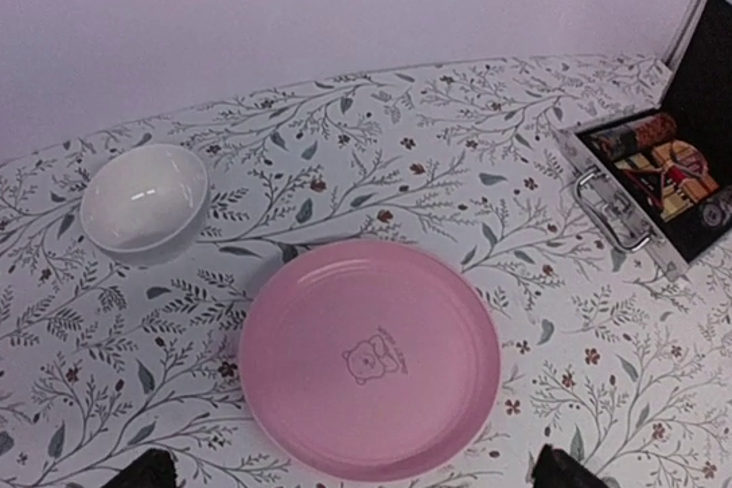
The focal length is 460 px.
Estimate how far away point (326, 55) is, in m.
0.523
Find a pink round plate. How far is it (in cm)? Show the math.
Pixel: (372, 356)
Edges: (238, 360), (499, 360)
Apparent size = 499 - 238 = 261 px
Real size: about 19.6 cm
Depth = focal length * real size / apparent size = 460 * 19.6 / 261 = 34.5 cm
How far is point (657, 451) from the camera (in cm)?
30.9
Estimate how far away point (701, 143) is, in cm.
48.9
